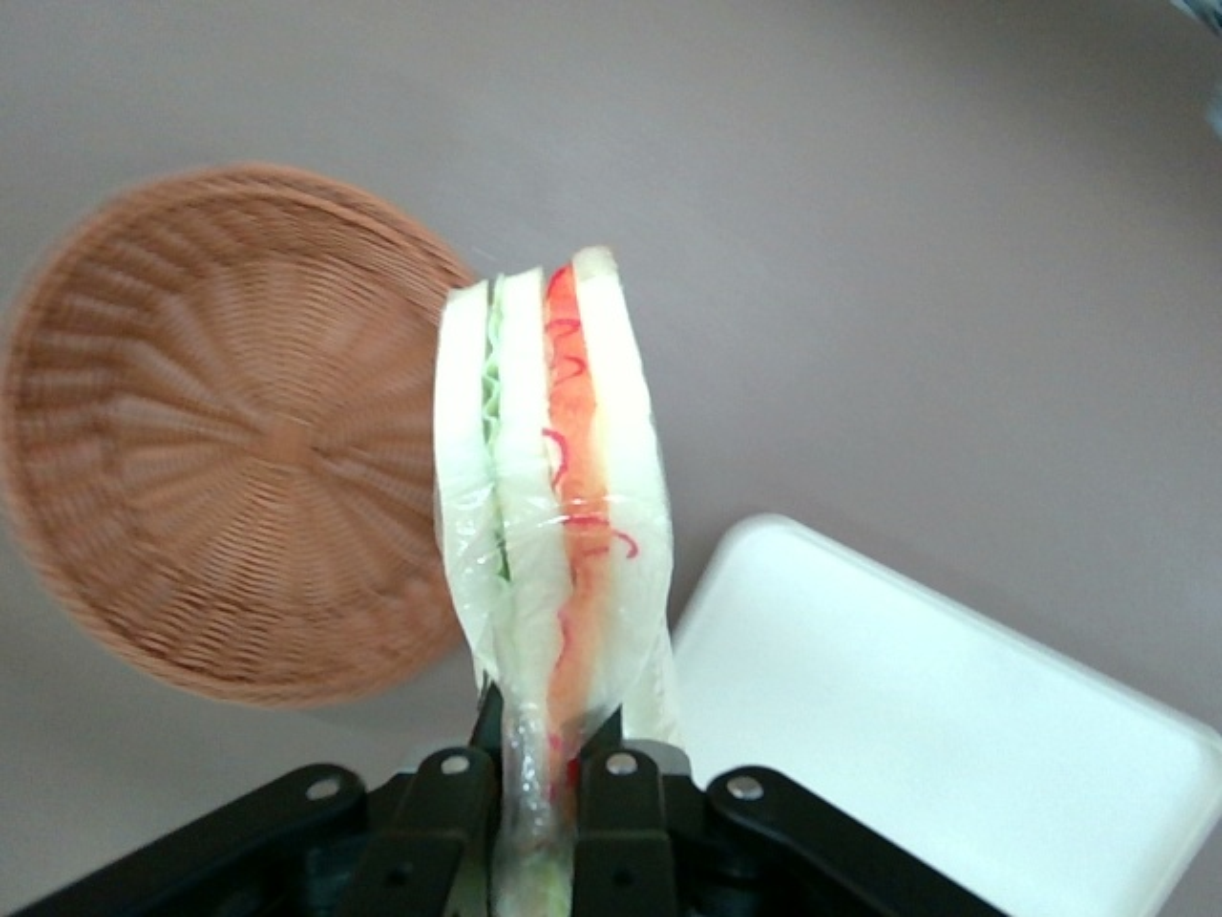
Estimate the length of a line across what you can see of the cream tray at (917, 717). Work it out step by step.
Actual size ≈ 38.1 cm
Edge pixels: (683, 621), (1185, 868)
Size in pixels = √((1185 − 683)² + (868 − 621)²) = 559 px
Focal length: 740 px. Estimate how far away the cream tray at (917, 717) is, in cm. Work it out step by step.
Distance = focal length × actual size / size in pixels = 740 × 38.1 / 559 = 50.4 cm
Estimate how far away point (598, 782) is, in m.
0.112
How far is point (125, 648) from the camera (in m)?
0.410
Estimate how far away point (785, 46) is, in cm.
42.6
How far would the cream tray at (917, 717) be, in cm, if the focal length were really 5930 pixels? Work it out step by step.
Distance = focal length × actual size / size in pixels = 5930 × 38.1 / 559 = 404.2 cm
